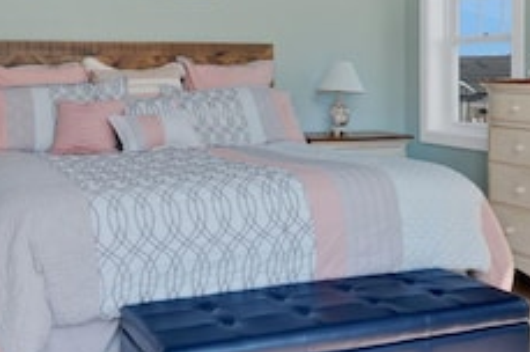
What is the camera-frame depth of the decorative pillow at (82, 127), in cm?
413.3
